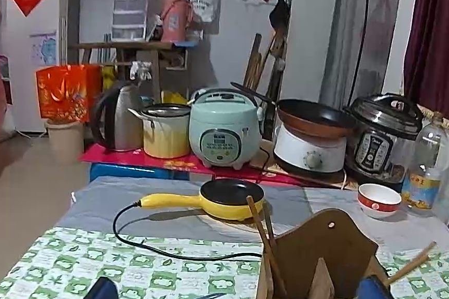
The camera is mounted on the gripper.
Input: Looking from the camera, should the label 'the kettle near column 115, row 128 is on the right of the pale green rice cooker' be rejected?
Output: Yes
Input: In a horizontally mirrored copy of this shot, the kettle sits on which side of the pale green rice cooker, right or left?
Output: Right
